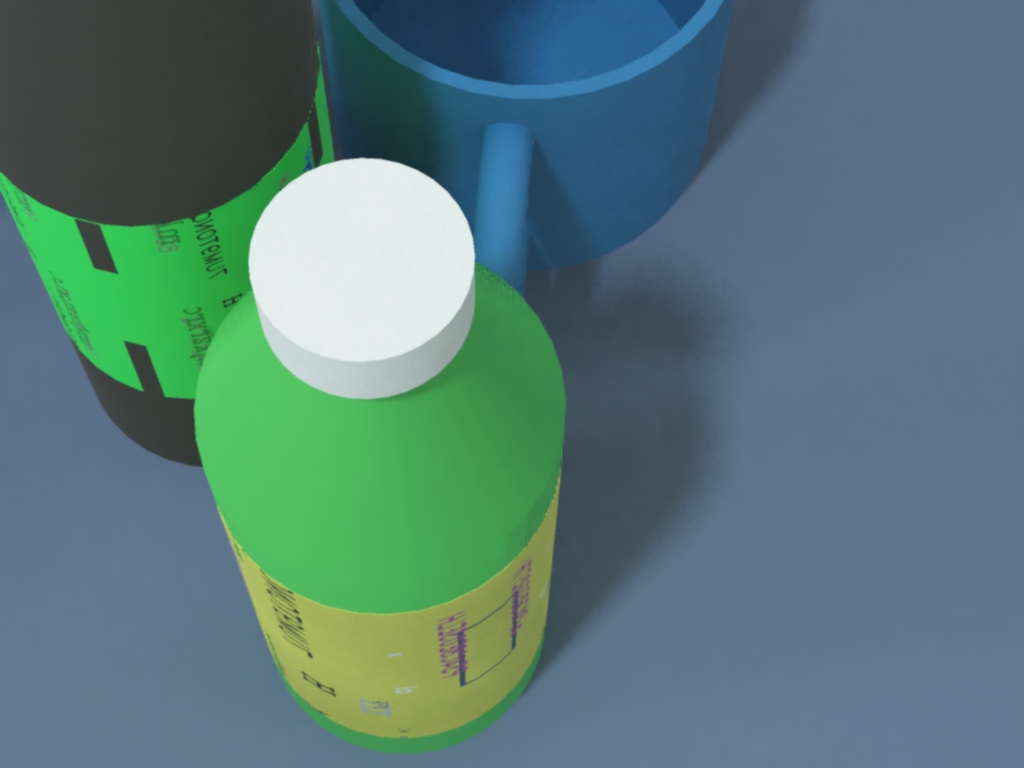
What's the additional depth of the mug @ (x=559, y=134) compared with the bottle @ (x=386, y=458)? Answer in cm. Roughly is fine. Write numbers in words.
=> Eleven centimetres
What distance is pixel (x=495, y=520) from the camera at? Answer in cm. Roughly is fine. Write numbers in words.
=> Thirty-one centimetres
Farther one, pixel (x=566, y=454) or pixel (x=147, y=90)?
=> Pixel (x=566, y=454)
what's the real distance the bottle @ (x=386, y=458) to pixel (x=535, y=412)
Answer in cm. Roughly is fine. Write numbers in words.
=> Three centimetres
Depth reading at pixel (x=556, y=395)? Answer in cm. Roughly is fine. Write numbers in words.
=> Thirty-two centimetres
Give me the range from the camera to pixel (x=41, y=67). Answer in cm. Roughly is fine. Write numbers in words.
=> Thirty centimetres
